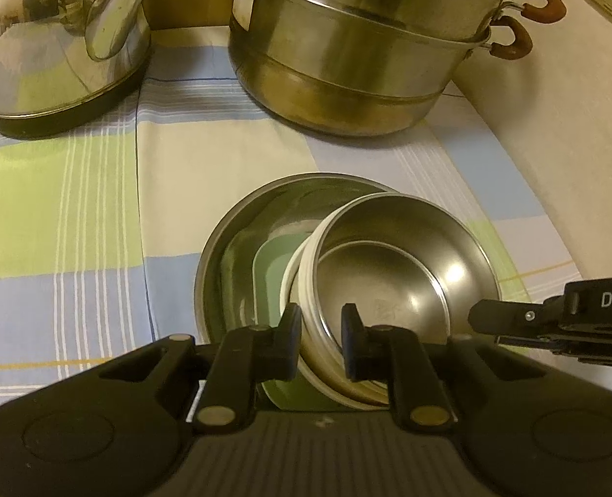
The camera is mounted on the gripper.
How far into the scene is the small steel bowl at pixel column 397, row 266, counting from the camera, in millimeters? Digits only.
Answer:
222
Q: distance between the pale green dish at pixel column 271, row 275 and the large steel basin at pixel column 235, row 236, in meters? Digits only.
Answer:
0.040
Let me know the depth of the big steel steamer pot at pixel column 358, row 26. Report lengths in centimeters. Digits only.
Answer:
24.8
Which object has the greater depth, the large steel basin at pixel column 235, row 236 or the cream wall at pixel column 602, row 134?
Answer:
cream wall
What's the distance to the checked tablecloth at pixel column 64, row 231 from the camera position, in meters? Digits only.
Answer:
0.256
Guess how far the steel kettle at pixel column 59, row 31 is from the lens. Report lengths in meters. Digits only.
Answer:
0.216
